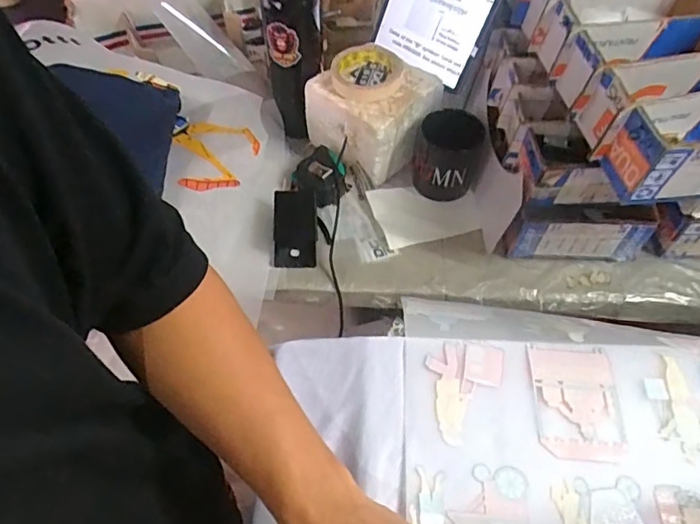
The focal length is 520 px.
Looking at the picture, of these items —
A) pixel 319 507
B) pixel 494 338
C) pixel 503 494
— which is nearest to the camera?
pixel 319 507

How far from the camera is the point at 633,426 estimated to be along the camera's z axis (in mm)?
429

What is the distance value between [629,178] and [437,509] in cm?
35.1

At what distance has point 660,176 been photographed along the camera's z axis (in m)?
0.485

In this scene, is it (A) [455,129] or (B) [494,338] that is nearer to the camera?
(B) [494,338]

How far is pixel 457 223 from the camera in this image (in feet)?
2.327

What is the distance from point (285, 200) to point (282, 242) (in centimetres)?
5.4

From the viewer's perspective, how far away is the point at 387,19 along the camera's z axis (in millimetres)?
768

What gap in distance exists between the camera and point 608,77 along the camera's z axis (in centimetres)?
51.6

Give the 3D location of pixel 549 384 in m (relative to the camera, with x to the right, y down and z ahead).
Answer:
(0.165, 0.102, 0.446)

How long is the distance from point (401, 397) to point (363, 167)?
0.383 metres

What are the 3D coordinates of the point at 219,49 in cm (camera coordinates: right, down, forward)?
(-22.1, -36.1, 86.9)

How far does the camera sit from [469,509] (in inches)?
15.42

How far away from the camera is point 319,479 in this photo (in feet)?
1.122

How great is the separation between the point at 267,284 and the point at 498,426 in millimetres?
332

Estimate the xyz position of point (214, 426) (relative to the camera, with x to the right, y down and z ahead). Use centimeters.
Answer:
(-9.0, 10.9, 34.1)

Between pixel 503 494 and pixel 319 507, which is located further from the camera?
pixel 503 494

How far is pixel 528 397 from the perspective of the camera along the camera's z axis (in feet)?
1.452

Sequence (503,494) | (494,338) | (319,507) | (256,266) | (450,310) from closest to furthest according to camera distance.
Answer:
(319,507), (503,494), (494,338), (450,310), (256,266)

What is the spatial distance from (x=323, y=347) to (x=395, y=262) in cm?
23.3

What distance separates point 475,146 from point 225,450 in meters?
0.494

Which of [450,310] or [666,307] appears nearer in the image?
[450,310]

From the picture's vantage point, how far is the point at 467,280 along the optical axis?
66.3 centimetres
